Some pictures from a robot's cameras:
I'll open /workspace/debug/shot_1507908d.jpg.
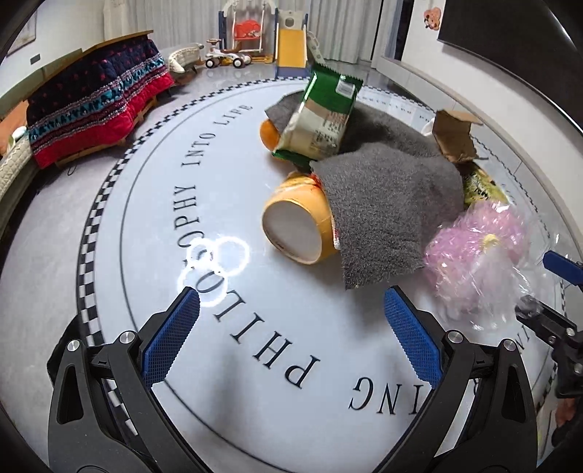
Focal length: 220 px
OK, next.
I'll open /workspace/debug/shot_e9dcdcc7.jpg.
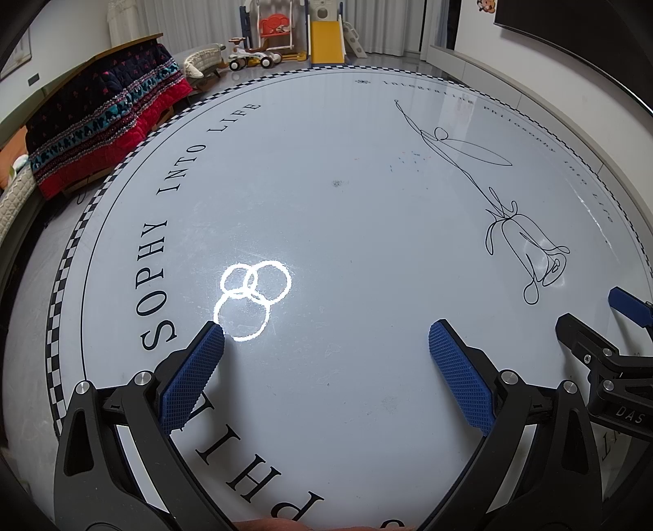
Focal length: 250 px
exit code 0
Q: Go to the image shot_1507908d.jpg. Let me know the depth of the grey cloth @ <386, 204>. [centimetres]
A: 13
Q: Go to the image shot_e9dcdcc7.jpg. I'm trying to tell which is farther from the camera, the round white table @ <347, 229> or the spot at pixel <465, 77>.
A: spot at pixel <465, 77>
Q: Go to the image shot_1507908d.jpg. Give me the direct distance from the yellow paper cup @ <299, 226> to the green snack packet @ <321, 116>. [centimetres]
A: 9
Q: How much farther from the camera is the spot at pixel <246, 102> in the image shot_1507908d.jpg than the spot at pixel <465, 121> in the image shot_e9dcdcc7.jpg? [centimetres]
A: 8
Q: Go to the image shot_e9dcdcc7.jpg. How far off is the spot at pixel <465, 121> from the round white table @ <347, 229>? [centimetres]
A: 27
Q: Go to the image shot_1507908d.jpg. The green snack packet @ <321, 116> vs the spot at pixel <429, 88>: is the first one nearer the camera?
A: Yes
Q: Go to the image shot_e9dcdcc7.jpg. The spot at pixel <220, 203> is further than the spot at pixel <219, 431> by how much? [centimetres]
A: 8
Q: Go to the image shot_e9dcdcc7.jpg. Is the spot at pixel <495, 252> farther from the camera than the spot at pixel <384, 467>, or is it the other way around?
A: spot at pixel <495, 252>
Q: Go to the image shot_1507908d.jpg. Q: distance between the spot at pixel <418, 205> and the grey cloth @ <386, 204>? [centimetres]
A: 3
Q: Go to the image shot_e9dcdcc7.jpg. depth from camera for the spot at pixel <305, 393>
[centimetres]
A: 10
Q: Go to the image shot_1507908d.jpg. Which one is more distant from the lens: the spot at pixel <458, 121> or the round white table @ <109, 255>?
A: spot at pixel <458, 121>
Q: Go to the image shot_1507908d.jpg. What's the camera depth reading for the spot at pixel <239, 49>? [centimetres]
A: 216
